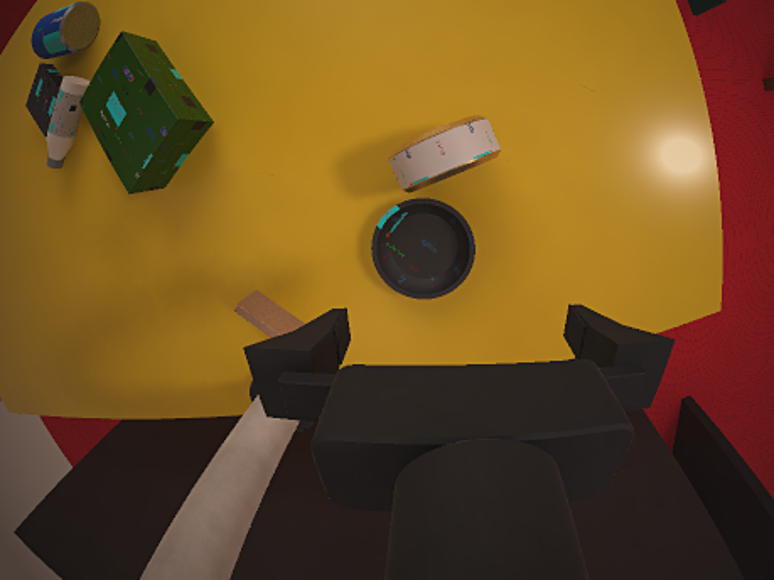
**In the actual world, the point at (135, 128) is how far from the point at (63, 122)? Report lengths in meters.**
0.205 m

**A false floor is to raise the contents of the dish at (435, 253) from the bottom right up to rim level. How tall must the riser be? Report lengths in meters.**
0.016 m

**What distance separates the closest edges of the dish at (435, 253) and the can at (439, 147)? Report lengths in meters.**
0.009 m

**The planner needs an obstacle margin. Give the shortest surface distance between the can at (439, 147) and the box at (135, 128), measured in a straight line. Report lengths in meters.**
0.204 m

